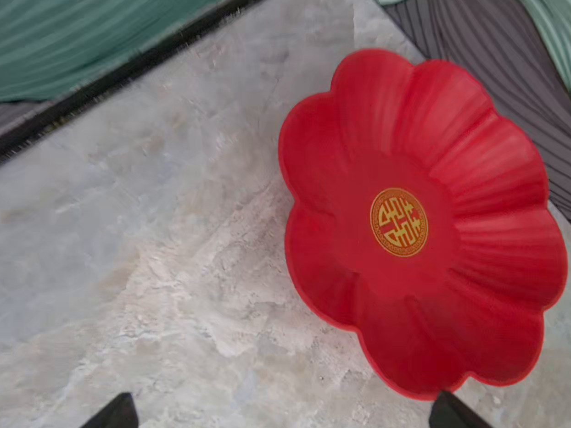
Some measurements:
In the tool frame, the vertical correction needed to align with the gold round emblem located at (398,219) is 3.3 centimetres down.
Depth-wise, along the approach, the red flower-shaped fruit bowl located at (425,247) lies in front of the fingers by 18.5 centimetres.
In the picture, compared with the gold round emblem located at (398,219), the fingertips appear lower.
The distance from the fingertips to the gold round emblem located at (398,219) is 22.7 centimetres.
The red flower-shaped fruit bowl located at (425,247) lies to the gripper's right.
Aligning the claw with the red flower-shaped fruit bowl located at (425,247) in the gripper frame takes 13.5 centimetres right and 5.6 centimetres down.
